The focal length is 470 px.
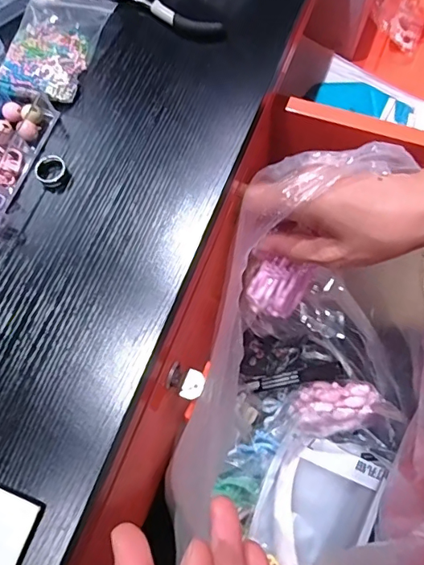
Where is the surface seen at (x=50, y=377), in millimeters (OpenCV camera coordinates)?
(-93, 54, 276)

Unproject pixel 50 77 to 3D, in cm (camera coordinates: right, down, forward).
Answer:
(-11.4, -14.4, 32.7)

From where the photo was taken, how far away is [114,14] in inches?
13.93

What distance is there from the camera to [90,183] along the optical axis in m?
0.32

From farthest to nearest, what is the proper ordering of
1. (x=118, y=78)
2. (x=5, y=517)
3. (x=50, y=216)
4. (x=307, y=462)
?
(x=307, y=462)
(x=118, y=78)
(x=50, y=216)
(x=5, y=517)

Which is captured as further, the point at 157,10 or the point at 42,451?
the point at 157,10

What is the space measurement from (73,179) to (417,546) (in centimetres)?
29.0

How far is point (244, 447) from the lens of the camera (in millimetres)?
449

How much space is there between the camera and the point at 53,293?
0.29 metres

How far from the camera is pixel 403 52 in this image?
0.55m

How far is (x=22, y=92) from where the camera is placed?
325 millimetres

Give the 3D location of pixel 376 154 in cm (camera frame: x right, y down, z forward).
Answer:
(11.1, -8.6, 31.4)

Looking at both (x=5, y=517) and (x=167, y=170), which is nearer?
(x=5, y=517)

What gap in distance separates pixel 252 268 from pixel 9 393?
20.1cm

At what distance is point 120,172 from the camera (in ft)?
1.03

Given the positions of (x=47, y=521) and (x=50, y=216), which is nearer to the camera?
(x=47, y=521)

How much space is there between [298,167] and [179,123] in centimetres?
8.8

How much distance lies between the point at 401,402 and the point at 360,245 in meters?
0.16

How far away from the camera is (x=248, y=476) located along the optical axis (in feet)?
1.42

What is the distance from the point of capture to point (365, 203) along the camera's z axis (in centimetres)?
30.5

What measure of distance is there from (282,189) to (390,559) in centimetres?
21.6

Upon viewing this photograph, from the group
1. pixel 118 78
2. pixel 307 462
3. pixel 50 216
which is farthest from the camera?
pixel 307 462

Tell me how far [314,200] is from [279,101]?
127 millimetres
